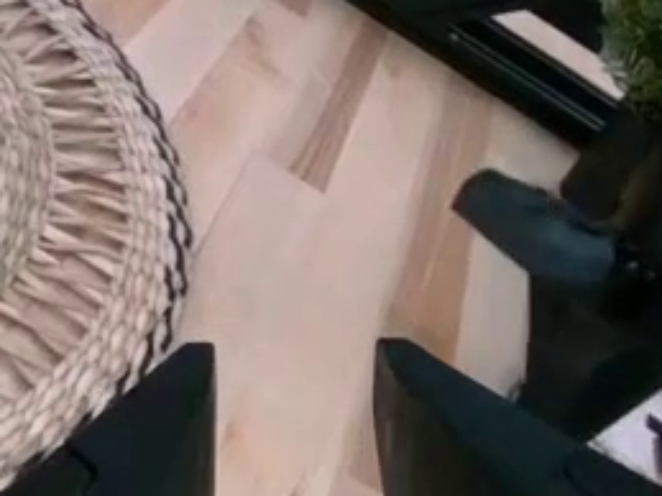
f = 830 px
What's the distance from my viewpoint to pixel [277, 479] in cm? Return JSON. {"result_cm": 31.0}
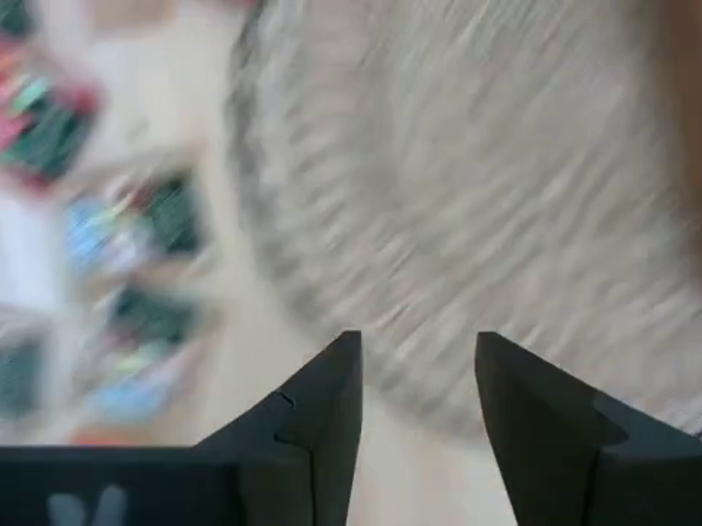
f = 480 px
What's the distance from my viewpoint to pixel [250, 72] in cm? Return JSON. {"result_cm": 24.4}
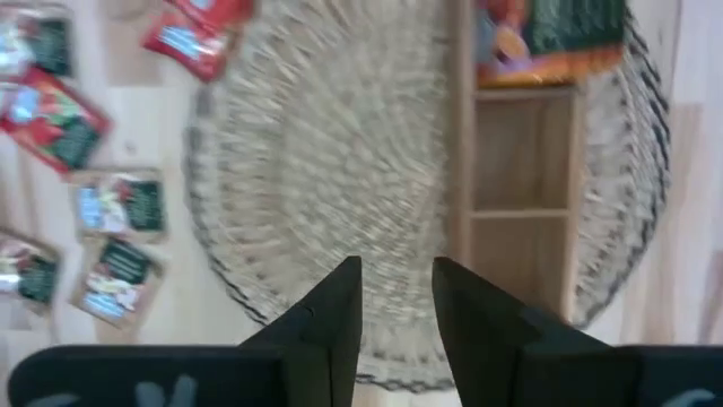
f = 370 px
What's the distance from my viewpoint to pixel [136, 325] in cm? Return JSON. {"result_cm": 32.7}
